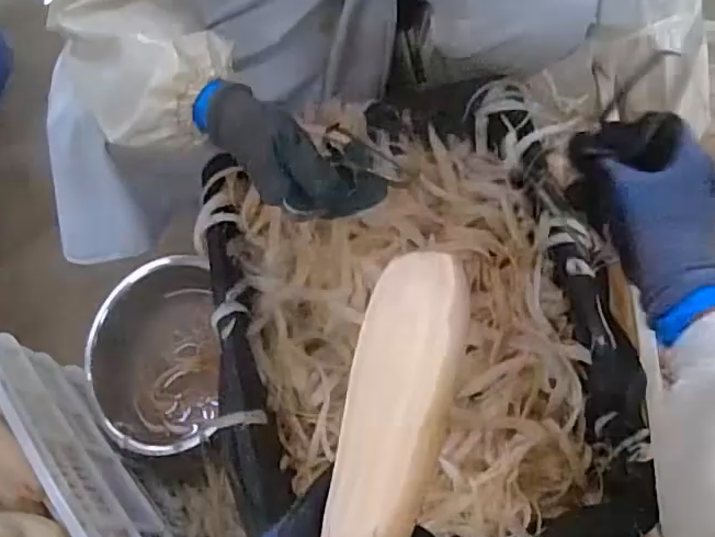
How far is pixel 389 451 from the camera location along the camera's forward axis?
0.333 m

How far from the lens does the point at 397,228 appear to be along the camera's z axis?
0.720m

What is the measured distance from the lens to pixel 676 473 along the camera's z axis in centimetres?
32.7

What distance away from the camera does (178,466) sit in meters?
0.927

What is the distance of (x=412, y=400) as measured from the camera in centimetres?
33.7

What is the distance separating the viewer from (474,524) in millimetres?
583

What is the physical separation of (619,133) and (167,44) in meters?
0.376

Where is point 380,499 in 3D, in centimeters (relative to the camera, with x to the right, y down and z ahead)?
(1.0, 11.5, 32.4)

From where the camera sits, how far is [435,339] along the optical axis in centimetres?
34.3

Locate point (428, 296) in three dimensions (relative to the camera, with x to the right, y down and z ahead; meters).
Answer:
(0.037, 0.014, 0.349)

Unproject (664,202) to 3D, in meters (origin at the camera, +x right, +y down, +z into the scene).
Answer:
(0.169, -0.042, 0.350)

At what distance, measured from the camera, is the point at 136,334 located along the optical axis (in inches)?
38.17

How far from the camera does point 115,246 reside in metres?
0.706
